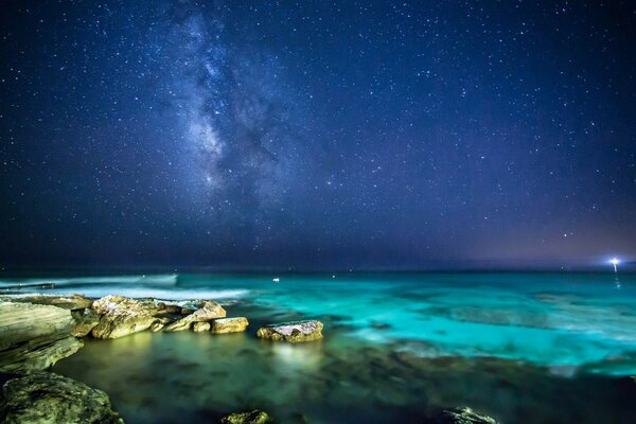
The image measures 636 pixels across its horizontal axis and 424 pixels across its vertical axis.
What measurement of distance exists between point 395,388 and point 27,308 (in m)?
9.42

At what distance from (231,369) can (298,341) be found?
240 cm

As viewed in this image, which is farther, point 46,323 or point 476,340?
point 476,340

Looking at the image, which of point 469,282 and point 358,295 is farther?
point 469,282

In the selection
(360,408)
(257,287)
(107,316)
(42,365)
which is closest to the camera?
(360,408)

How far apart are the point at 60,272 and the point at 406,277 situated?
67182 millimetres

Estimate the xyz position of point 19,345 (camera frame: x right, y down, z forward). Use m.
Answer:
(-6.58, 2.93, 6.97)

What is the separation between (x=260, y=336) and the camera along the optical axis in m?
9.38

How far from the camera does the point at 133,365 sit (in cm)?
711

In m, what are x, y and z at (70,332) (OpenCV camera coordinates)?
(-6.66, 3.24, 8.50)

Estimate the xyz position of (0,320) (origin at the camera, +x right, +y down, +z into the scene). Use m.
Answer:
(-7.45, 2.55, 7.42)

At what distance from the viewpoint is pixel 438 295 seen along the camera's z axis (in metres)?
29.7

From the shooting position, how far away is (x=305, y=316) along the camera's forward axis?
51.2 feet

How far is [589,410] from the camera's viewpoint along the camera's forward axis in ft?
18.4

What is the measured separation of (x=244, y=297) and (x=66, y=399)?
19.5 m

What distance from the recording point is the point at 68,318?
8648 mm

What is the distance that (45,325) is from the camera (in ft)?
26.2

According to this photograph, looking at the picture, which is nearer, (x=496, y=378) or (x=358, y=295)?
(x=496, y=378)

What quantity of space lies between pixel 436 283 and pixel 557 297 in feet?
63.6

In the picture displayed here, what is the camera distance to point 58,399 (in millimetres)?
4191

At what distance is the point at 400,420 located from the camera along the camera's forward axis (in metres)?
5.05

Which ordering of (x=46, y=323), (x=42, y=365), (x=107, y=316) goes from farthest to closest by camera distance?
(x=107, y=316)
(x=46, y=323)
(x=42, y=365)

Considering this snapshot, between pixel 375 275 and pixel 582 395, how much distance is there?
69.0 m
